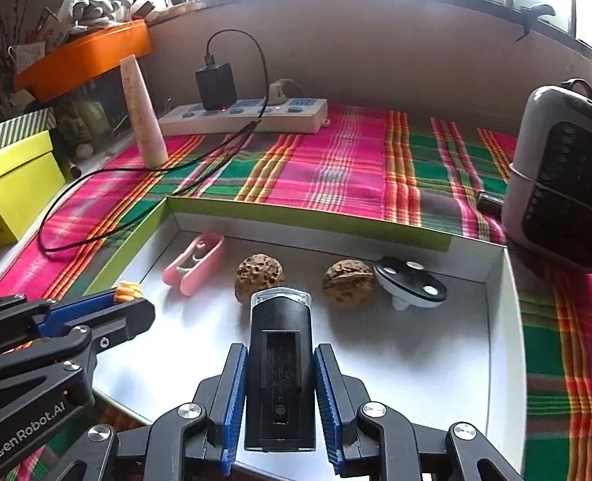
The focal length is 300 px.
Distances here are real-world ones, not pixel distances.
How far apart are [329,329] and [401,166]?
0.203 metres

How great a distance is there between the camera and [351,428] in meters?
0.068

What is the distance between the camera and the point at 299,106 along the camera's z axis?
372 millimetres

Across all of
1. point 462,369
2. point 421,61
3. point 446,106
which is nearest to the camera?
point 462,369

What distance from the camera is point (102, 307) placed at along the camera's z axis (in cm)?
13.5

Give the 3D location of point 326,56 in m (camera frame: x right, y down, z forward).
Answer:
(0.054, -0.309, 0.437)

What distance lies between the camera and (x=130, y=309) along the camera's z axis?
0.426ft

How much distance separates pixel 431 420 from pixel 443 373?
0.027 metres

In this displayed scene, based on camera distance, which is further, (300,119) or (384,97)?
(384,97)

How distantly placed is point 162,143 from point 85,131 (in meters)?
0.232

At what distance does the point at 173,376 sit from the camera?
147 millimetres

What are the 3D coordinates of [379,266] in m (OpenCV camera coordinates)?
(0.047, 0.014, 0.165)

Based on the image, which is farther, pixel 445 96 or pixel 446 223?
pixel 445 96

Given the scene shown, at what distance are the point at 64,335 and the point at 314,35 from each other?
51.5 cm

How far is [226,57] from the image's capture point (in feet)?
1.543

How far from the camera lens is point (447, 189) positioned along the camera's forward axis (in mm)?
262

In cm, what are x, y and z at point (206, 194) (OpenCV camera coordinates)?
(-8.2, -4.4, 27.3)

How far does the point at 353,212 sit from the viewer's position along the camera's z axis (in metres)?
0.241

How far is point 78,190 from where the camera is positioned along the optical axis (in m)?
0.337

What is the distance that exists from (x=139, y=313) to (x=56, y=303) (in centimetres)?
4.7

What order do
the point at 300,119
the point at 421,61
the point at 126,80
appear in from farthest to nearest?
the point at 421,61 → the point at 300,119 → the point at 126,80

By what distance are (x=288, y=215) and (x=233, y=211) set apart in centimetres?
4.0

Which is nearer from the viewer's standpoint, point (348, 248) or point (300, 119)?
point (348, 248)
